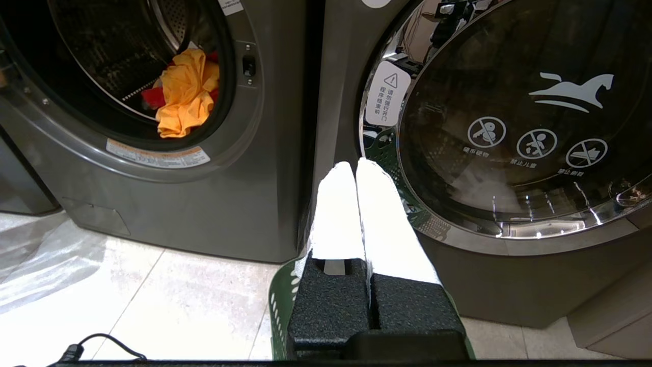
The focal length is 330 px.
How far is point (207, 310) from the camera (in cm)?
82.9
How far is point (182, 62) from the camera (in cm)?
74.4
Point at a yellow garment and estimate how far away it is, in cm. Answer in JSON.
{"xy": [191, 78], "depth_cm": 74.0}
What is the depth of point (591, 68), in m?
0.42
